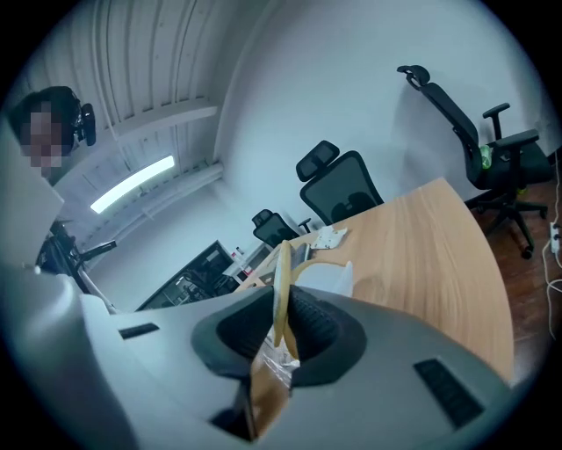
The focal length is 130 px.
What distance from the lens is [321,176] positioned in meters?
0.94

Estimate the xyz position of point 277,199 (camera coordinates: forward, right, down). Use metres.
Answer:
(2.071, -0.065, -0.365)

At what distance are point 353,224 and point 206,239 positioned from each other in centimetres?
280.0

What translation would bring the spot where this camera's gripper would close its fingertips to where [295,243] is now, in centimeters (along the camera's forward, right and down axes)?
(81.1, 10.7, 8.6)

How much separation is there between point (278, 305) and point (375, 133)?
137.8 centimetres

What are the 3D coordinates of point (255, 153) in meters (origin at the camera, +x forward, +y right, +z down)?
(1.780, -0.378, -1.011)

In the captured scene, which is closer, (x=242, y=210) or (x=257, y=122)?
(x=257, y=122)

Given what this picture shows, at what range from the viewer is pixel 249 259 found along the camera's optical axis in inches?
75.52

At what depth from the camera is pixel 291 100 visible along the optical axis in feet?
3.52

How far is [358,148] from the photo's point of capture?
1.02m

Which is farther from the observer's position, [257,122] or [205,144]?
[205,144]

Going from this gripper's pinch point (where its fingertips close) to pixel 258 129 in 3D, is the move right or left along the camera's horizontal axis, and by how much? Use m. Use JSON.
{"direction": "left", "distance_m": 0.286}

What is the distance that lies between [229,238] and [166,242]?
4.369 feet

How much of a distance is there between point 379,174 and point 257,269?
1374 mm

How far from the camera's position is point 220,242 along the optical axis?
2.70 metres

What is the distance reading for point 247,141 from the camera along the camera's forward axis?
5.664ft

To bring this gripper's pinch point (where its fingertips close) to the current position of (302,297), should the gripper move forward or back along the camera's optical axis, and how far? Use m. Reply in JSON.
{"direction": "back", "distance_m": 0.023}

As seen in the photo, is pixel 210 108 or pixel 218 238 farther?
pixel 218 238

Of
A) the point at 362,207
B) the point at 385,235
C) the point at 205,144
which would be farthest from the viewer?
the point at 205,144

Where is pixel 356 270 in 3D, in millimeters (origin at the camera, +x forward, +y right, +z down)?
(326, 209, 130)

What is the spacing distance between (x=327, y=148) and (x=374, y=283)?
90.0cm

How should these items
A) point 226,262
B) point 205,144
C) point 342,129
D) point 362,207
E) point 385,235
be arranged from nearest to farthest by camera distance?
point 385,235
point 362,207
point 342,129
point 205,144
point 226,262

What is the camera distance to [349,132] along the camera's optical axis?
98.4 cm

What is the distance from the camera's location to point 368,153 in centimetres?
99.4

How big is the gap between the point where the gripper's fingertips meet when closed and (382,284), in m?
0.27

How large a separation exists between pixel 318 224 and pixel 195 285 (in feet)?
8.25

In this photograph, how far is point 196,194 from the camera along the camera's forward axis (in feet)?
8.92
